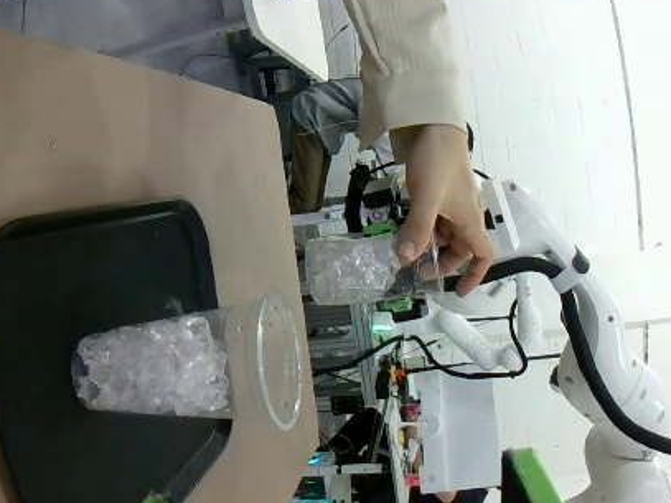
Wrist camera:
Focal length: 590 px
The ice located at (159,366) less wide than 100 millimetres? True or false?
true
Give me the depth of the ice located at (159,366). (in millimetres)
The ice located at (159,366) sits 366 millimetres from the camera.
